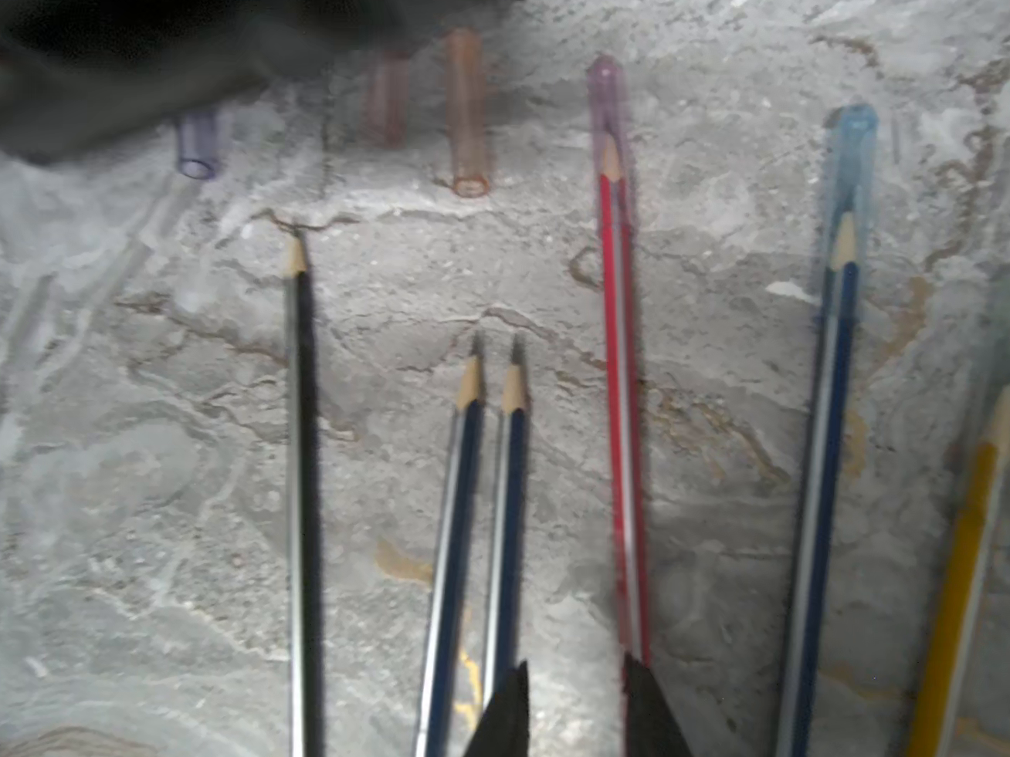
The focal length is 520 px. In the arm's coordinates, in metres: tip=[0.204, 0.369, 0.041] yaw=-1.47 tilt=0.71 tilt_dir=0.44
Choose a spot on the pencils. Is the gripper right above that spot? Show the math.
Pencils: at (622, 431)
Spot straight below the gripper: (620, 658)
Error right in the image ≈ 0.001 m
Error up in the image ≈ 0.050 m
Image right, in the arm's axes = (cos(yaw), sin(yaw)) = (cos(-1.47), sin(-1.47)) = (0.101, -0.995)
Image up, in the arm's axes = (-sin(yaw), cos(yaw)) = (0.995, 0.101)
Move = error right * image right + error up * image up = 0.001 * (0.101, -0.995) + 0.050 * (0.995, 0.101) = (0.050, 0.004) m
New position = tip + move = (0.204, 0.369) + (0.050, 0.004) = (0.254, 0.373) m
Length of the move = sqrt(0.050^2 + 0.004^2) = 0.050 m
Lined up (within 0.02 m)? 0.050 >= 0.02, so no
